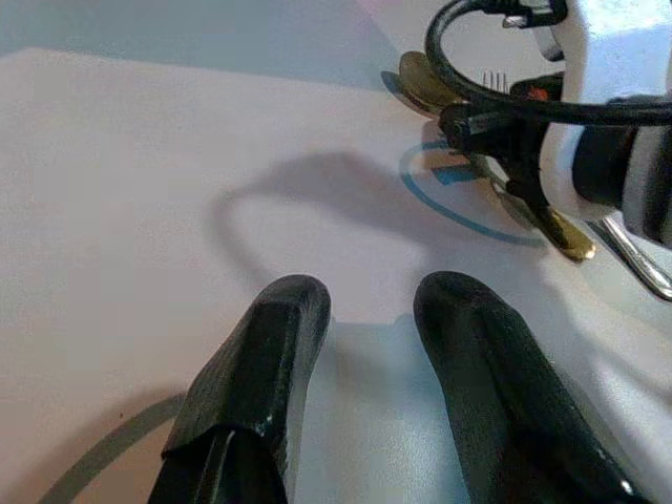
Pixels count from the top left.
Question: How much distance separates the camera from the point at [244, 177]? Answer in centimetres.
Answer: Approximately 17.6 centimetres.

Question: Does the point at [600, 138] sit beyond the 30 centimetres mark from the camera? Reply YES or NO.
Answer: NO.

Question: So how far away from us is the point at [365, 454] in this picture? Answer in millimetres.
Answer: Approximately 98 millimetres.

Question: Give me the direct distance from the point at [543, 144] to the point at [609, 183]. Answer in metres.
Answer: Approximately 0.028 metres.

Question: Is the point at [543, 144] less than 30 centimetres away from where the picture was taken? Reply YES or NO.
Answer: YES.

